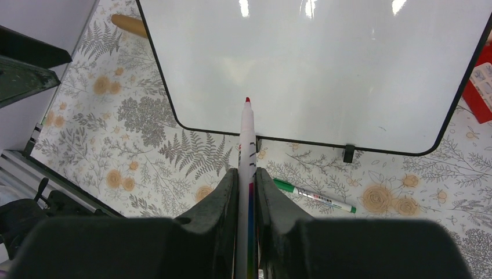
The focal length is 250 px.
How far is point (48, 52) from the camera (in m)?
0.276
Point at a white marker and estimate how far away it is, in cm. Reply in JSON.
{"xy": [246, 261], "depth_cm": 10.0}
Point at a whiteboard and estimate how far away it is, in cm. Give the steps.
Location: (347, 68)
Opposite edges: (163, 77), (463, 77)
Size in pixels = 463 - 163 = 300 px
Actual size: about 40.6 cm
Distance = focal length * actual size / size in pixels = 250 * 40.6 / 300 = 33.8 cm
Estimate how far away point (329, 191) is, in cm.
40.8
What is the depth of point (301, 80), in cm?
34.3
